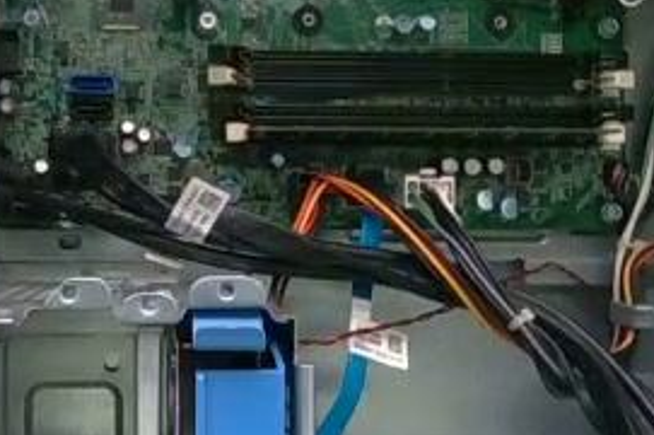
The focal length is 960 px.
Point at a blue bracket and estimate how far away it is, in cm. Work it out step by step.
Pixel: (242, 402)
Endpoints: (196, 399), (287, 396)
Span in the image = √((287 - 196)² + (399 - 396)²) = 91 px
True span ≈ 2.1 cm
Distance = focal length · true span / span in the image = 960 · 2.1 / 91 = 22.2 cm
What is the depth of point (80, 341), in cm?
37.1
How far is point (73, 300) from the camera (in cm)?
21.8
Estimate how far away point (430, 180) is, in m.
0.343
